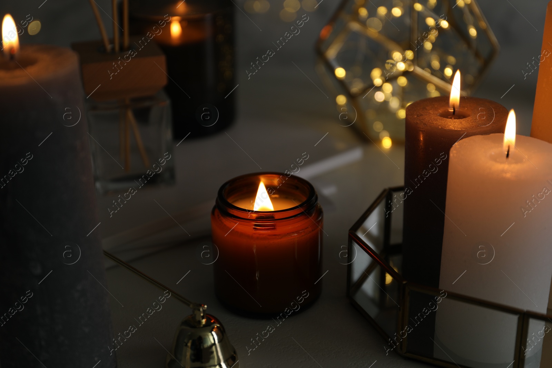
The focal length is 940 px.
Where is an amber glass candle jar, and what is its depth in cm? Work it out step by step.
Position in the image: (267, 245)
Edges: (267, 315), (268, 172)
Apparent size = √((268 - 267)² + (315 - 172)²) = 143 px
Real size ≈ 9.0 cm
Depth = focal length · real size / apparent size = 940 · 9.0 / 143 = 59.2 cm
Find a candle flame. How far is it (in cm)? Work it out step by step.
Position in the image: (509, 133)
Edges: (506, 158), (512, 108)
Apparent size = √((512 - 506)² + (158 - 108)²) = 50 px
Real size ≈ 2.8 cm
Depth = focal length · real size / apparent size = 940 · 2.8 / 50 = 52.6 cm
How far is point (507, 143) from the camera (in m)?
0.53
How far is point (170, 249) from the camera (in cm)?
69.2
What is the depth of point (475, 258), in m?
0.54
